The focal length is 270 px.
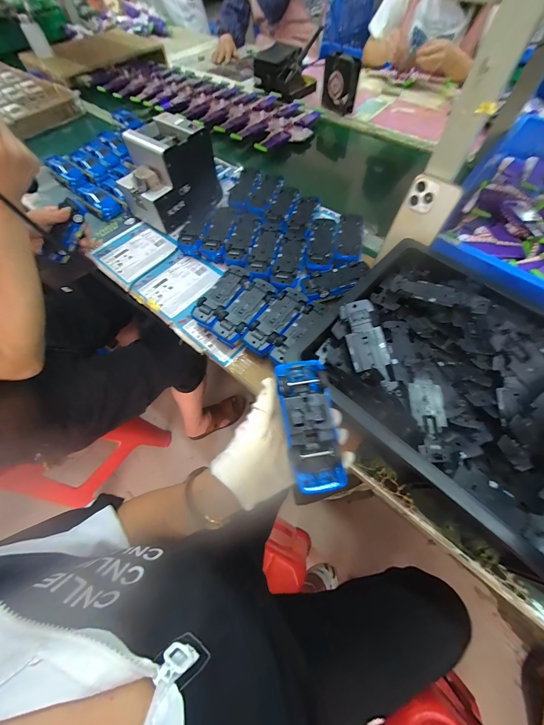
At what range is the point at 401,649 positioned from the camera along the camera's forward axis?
0.459 metres

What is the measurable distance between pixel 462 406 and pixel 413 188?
0.352m

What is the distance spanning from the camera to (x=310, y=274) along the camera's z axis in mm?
488

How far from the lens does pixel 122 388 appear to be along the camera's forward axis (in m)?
0.653

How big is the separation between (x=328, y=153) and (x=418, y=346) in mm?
999

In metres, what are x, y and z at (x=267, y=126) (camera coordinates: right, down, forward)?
(-0.014, -0.729, 0.823)

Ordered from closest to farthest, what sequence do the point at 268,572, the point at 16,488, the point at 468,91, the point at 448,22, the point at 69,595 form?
the point at 69,595 → the point at 468,91 → the point at 268,572 → the point at 16,488 → the point at 448,22

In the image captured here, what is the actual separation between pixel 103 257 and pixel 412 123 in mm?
1041

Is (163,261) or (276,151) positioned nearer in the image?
(163,261)

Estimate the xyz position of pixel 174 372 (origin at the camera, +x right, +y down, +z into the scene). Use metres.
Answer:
(-0.265, 0.026, 0.720)

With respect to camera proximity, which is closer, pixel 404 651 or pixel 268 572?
pixel 404 651

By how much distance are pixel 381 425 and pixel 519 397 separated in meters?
0.190

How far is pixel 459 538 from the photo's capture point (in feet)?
1.102

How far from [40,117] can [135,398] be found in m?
0.956

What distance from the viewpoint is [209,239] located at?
0.537 metres

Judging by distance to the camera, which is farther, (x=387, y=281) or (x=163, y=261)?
(x=163, y=261)

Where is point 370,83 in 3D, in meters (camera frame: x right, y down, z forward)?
(0.366, -1.037, 0.991)

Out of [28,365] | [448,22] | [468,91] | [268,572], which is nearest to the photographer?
[468,91]

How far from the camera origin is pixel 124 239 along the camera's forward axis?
0.610 m

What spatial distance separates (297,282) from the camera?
0.485 m

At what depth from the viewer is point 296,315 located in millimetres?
442

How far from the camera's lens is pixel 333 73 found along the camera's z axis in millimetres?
838

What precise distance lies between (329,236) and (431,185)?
17.9 cm
